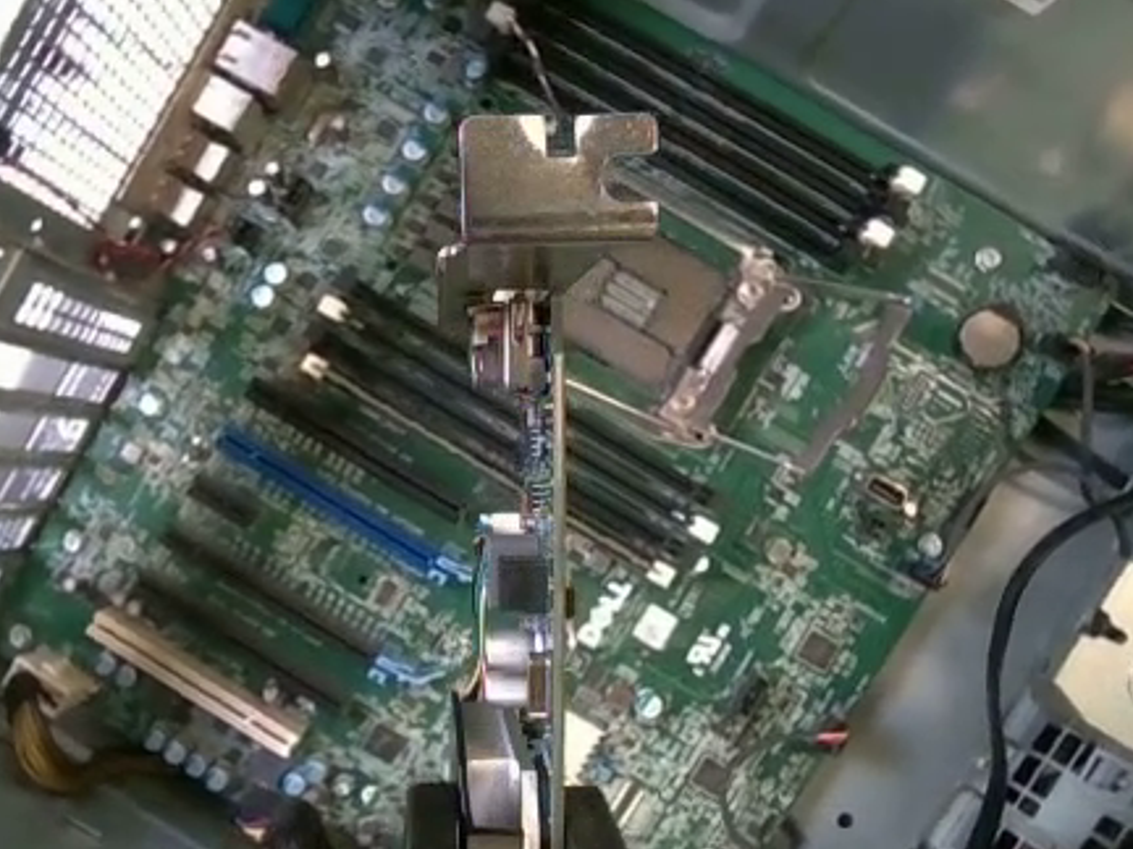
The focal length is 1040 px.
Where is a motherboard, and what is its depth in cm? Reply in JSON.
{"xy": [811, 373], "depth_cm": 35.9}
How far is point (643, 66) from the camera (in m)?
0.358
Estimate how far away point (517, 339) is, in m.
0.154
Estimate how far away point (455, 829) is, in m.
0.132
